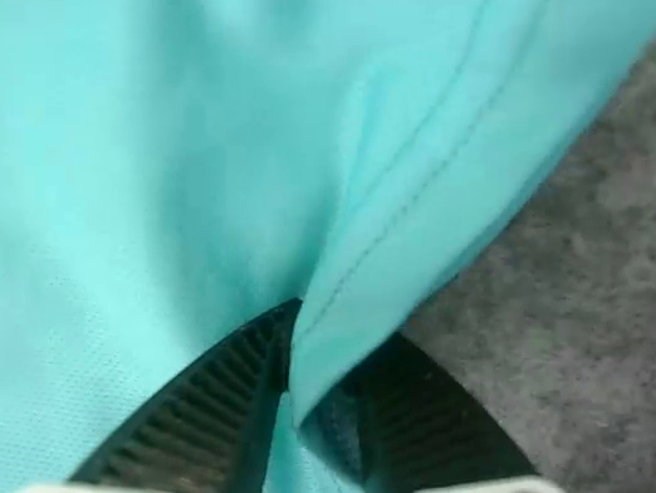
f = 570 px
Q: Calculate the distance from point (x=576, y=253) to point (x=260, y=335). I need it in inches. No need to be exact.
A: My estimate is 3 in.
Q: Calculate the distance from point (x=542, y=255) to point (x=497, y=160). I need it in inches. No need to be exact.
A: My estimate is 1 in.
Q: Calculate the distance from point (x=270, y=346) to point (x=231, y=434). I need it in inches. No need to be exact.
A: My estimate is 1 in.
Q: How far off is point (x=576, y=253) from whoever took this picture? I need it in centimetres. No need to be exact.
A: Its depth is about 11 cm.
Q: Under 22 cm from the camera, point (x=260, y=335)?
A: yes
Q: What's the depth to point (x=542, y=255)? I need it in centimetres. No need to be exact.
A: Approximately 11 cm.
